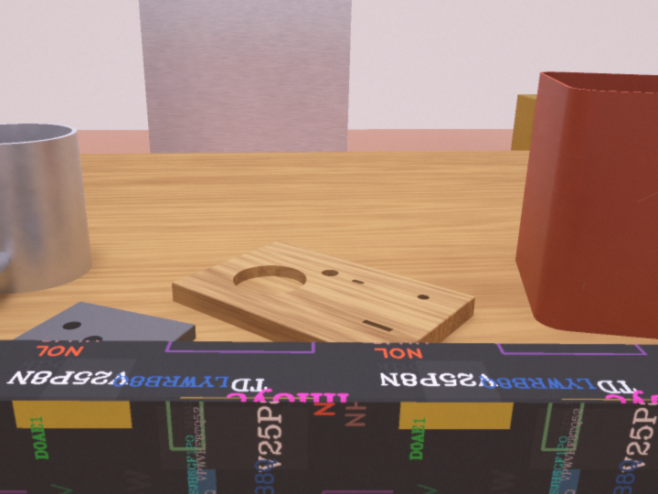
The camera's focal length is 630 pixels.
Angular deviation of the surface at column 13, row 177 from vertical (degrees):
0 degrees
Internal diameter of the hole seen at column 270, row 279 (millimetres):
47 millimeters
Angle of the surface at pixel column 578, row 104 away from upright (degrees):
0 degrees
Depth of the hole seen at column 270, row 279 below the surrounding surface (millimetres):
8 millimeters
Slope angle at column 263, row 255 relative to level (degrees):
0 degrees
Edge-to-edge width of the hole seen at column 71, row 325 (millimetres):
10 millimeters
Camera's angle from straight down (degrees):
70 degrees
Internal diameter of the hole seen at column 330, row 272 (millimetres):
11 millimeters
